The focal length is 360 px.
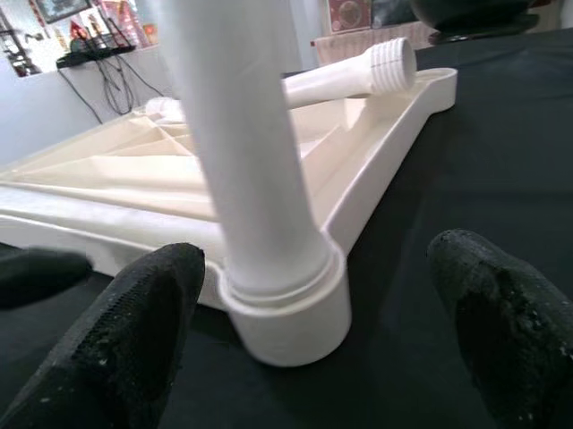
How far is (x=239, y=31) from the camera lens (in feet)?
0.30

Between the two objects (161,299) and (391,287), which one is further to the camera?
(391,287)

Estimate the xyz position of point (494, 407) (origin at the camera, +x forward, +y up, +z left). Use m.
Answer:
(0.071, -0.037, -0.040)

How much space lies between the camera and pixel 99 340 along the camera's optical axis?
0.06 metres

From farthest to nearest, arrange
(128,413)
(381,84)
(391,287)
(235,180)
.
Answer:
1. (381,84)
2. (391,287)
3. (235,180)
4. (128,413)

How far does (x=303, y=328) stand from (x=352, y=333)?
0.090ft

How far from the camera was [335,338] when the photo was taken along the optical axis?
13.2 centimetres

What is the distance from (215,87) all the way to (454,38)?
1.04 metres

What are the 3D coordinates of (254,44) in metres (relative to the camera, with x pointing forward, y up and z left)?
(0.093, 0.044, 0.009)

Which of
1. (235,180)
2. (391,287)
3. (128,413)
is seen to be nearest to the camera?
(128,413)

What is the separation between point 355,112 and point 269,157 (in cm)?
21.8

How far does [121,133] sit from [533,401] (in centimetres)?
40.8

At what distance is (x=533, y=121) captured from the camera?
0.28m

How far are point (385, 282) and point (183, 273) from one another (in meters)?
0.10

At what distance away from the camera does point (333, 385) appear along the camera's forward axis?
124mm

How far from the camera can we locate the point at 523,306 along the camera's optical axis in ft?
0.21

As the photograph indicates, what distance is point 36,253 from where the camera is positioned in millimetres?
172

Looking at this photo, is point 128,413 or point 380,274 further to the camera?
point 380,274

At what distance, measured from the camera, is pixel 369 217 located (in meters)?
0.20

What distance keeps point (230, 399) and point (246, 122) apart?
0.302ft

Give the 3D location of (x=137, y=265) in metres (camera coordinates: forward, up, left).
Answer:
(0.077, -0.011, 0.032)

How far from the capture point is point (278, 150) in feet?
0.34

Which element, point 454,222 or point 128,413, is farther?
point 454,222
